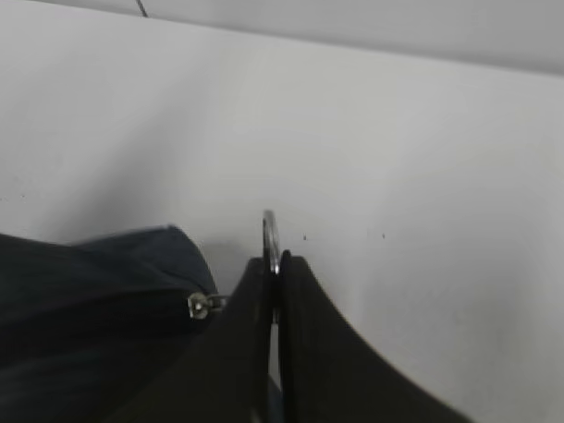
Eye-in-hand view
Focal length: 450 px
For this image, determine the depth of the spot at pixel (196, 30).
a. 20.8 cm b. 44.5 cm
b.
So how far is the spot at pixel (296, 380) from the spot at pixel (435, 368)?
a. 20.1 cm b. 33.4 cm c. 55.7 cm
a.
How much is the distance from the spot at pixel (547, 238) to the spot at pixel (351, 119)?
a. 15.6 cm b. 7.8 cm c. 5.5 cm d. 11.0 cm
a.
